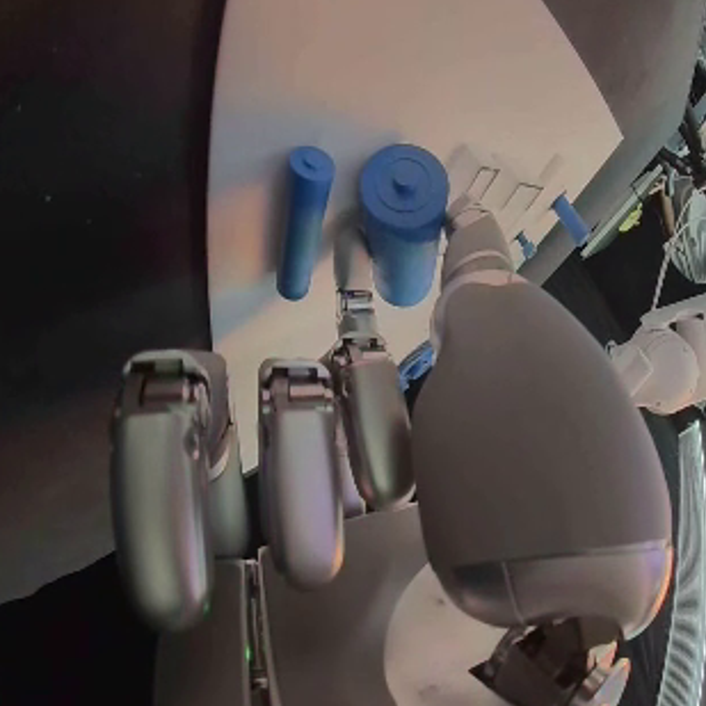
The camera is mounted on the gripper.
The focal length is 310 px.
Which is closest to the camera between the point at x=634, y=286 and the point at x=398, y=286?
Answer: The point at x=398, y=286.
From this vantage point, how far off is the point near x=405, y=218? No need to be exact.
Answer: 104 millimeters.
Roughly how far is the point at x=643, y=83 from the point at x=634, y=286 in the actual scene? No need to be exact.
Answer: 2659 millimeters.
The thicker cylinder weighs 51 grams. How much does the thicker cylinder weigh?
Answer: The thicker cylinder weighs 51 grams.
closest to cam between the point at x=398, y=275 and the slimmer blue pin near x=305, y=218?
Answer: The slimmer blue pin near x=305, y=218.
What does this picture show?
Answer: Your grey robotic hand is reaching around a thick blue cylinder on a pale table, with a slimmer blue cylinder beside it and clutter in the background.
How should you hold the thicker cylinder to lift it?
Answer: Grip its sides firmly and evenly.
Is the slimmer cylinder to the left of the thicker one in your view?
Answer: Yes, the slimmer cylinder is to the left of the thicker one.
